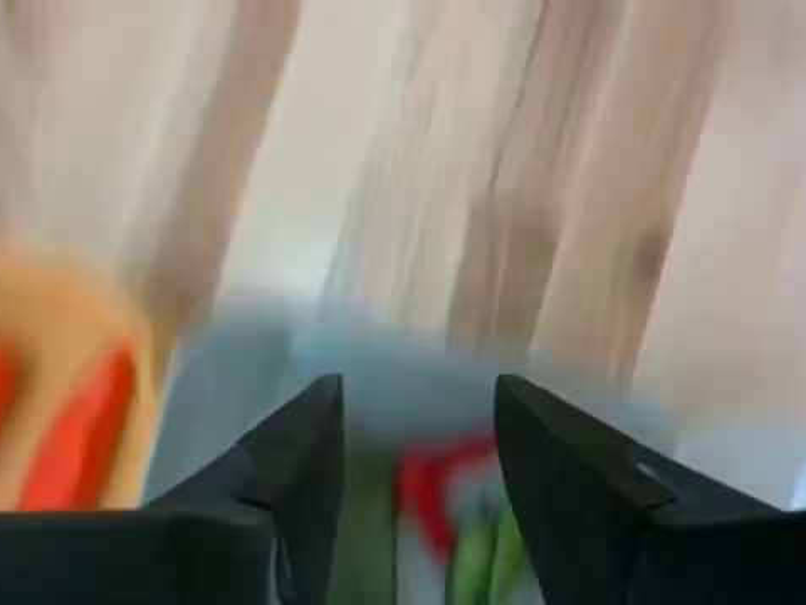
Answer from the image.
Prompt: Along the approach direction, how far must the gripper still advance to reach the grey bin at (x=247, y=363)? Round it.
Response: about 4 in

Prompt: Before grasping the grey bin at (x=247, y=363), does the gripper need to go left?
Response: yes

